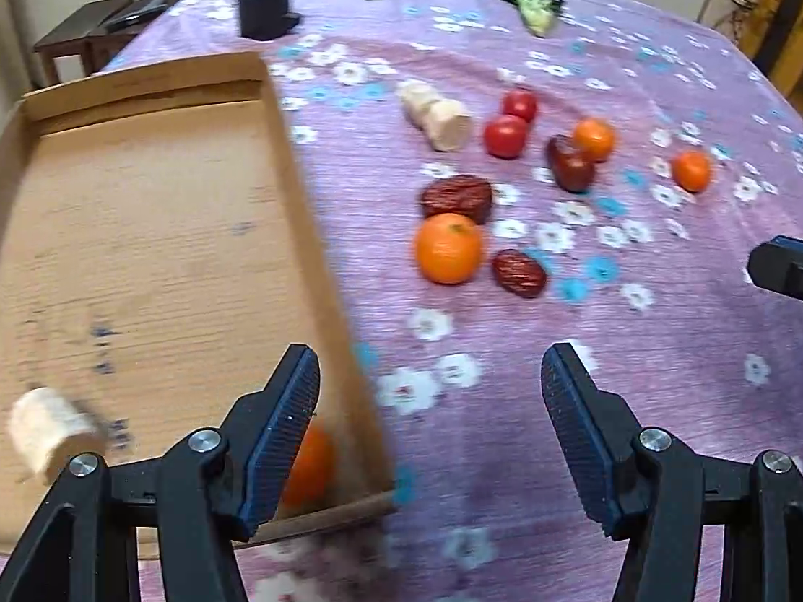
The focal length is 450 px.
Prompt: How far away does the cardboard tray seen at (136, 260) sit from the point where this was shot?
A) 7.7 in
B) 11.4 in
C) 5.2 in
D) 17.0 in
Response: A) 7.7 in

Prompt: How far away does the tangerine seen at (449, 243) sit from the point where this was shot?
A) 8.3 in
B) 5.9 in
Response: A) 8.3 in

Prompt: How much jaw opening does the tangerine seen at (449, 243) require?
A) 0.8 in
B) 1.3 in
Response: B) 1.3 in

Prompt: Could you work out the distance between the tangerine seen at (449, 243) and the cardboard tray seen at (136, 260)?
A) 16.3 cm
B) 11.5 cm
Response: A) 16.3 cm

